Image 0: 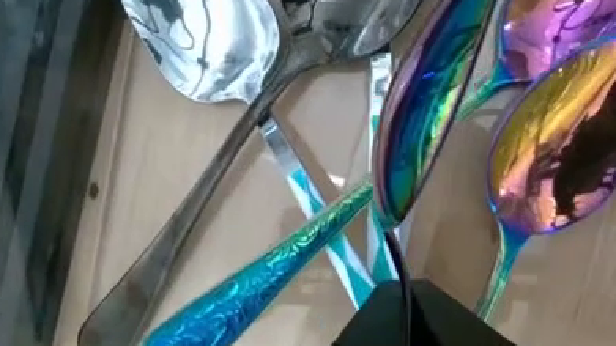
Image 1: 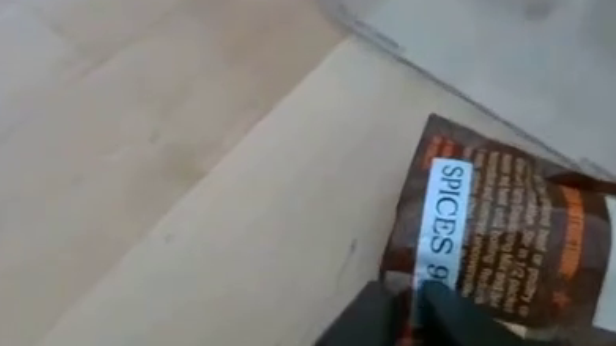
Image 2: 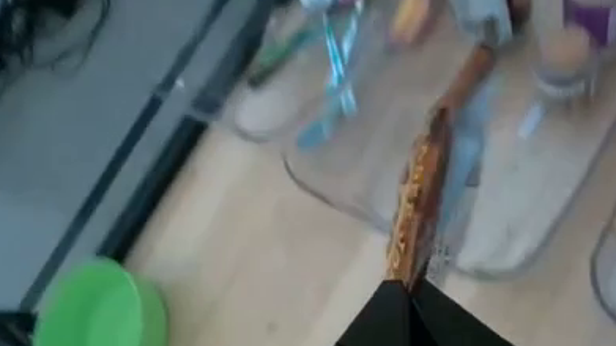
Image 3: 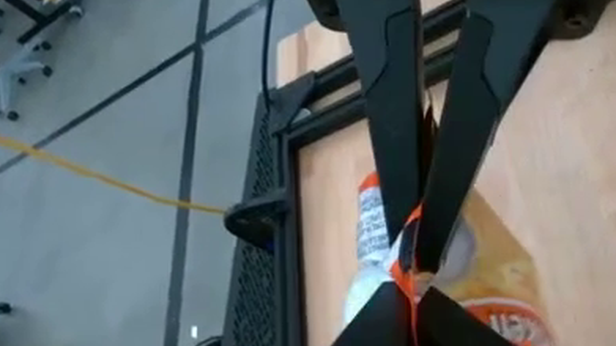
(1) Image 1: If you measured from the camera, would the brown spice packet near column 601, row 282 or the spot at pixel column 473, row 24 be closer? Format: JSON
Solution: {"estimate": "brown spice packet near column 601, row 282"}
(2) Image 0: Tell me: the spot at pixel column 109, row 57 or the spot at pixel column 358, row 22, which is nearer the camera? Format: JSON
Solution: {"estimate": "spot at pixel column 358, row 22"}
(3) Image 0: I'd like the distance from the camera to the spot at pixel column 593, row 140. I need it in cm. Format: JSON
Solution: {"estimate_cm": 10.9}
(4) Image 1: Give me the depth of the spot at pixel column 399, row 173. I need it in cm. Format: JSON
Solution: {"estimate_cm": 12.2}
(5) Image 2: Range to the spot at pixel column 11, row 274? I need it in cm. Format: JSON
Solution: {"estimate_cm": 195.4}
